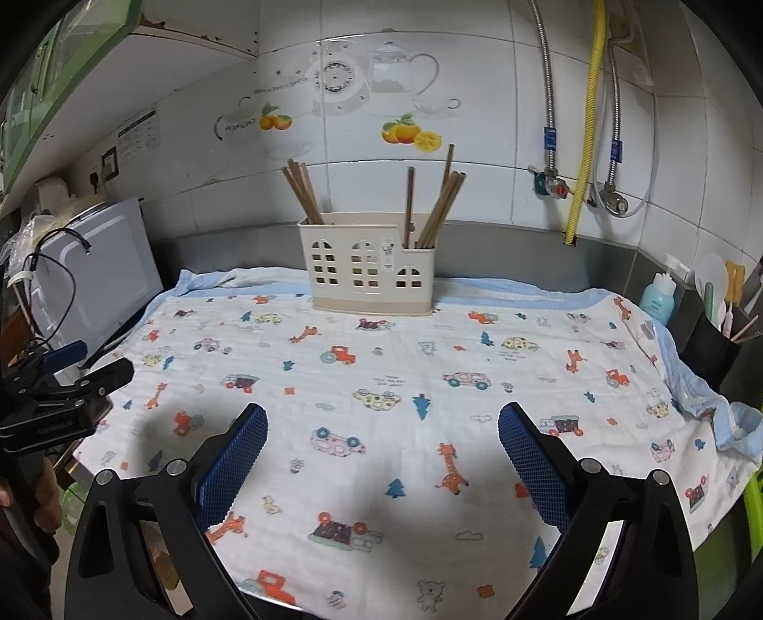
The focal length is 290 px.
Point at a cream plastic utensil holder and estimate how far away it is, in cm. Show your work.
Location: (361, 270)
Edges: (305, 263), (433, 263)
Apparent size = 433 - 305 = 128 px
Physical size ≈ 18.9 cm
Distance = focal length × physical size / apparent size = 290 × 18.9 / 128 = 42.8 cm
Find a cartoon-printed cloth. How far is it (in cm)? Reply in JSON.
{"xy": [382, 498], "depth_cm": 21.8}
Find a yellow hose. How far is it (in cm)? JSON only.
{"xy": [586, 166], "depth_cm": 36.4}
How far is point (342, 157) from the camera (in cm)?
45.0
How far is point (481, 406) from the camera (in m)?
0.295
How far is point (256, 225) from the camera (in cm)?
52.7
